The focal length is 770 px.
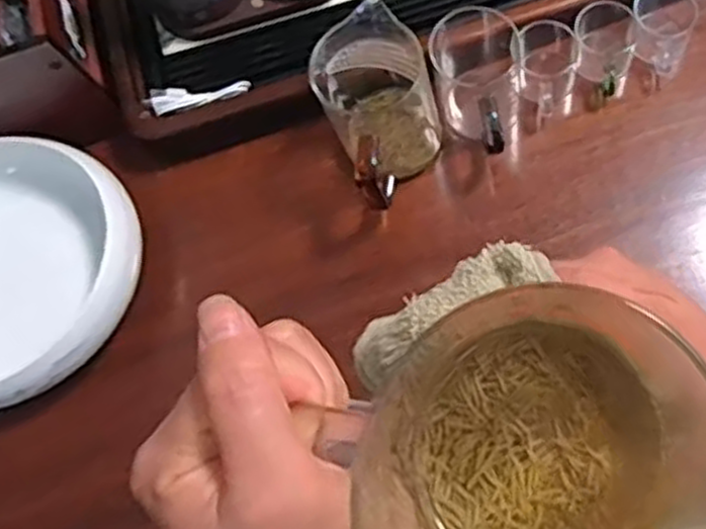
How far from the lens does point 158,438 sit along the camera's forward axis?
25.1 cm

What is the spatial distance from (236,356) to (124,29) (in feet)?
1.774

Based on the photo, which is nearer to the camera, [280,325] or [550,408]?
[280,325]

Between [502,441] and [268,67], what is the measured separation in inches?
17.15

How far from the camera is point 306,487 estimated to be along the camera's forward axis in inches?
8.91

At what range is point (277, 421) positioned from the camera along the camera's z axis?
22.8 cm

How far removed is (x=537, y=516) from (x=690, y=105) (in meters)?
0.450

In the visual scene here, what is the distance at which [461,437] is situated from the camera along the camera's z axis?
1.067 feet

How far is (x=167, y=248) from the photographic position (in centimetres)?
67.8

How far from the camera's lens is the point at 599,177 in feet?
2.031

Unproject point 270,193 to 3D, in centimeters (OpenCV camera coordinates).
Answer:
(-6.1, -6.1, 66.2)

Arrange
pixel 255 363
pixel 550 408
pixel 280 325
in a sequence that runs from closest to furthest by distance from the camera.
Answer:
pixel 255 363, pixel 280 325, pixel 550 408

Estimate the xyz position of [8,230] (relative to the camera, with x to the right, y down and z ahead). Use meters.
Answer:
(-0.252, -0.034, 0.675)

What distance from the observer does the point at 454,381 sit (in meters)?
0.330

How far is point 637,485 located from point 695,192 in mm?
380

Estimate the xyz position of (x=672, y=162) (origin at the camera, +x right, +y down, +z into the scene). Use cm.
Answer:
(27.4, -8.5, 61.8)

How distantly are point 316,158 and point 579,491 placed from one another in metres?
0.413

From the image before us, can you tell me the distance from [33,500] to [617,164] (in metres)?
0.498

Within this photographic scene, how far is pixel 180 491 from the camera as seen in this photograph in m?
0.239

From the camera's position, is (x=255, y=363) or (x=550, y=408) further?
(x=550, y=408)

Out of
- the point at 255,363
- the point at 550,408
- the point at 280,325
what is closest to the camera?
the point at 255,363

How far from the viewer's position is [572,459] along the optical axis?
31.4cm
